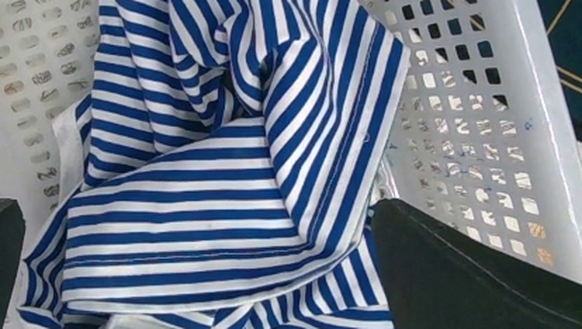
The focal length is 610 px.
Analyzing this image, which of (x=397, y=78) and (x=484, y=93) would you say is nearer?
(x=484, y=93)

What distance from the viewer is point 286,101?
0.258m

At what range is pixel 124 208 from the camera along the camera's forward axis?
0.885 feet

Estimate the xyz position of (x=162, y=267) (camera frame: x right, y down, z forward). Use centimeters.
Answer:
(-5.9, 4.7, 27.5)

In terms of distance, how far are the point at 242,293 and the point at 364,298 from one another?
0.057 m

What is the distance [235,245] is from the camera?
10.93 inches

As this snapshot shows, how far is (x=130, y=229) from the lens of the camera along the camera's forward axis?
0.270 meters

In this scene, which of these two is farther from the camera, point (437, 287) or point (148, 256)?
point (148, 256)

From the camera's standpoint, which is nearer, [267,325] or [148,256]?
[148,256]

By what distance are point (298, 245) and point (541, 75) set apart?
0.123 meters

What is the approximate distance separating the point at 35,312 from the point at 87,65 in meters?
0.123

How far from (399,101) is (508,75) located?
3.71 inches

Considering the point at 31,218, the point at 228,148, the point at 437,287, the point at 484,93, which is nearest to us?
the point at 437,287

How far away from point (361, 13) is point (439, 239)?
17.9 centimetres

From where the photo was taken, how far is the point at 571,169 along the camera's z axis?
22.5 centimetres

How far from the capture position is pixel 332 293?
0.293 m

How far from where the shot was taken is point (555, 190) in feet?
0.745

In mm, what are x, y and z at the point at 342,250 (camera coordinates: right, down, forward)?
(22, 38, 278)

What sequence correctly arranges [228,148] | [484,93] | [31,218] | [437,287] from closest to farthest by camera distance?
1. [437,287]
2. [484,93]
3. [228,148]
4. [31,218]

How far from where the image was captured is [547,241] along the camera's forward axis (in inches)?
9.50

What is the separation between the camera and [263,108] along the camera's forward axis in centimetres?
26.8

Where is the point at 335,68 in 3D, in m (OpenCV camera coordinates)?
(0.019, -0.043, 0.273)

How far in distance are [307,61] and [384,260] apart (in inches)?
5.12
